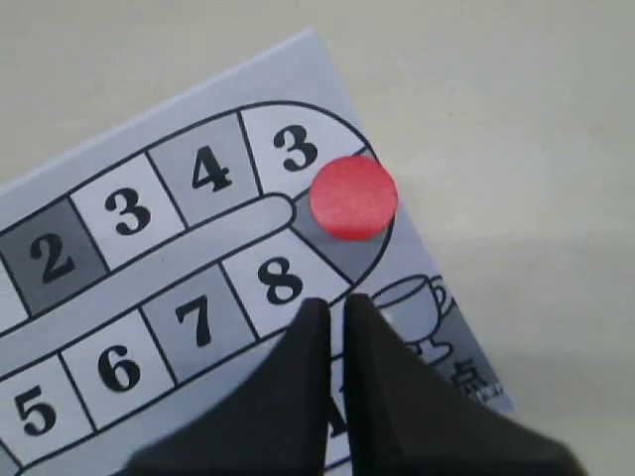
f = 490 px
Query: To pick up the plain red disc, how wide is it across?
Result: 3.2 cm
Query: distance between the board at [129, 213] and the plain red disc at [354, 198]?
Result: 12.5 cm
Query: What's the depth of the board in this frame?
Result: 24.7 cm
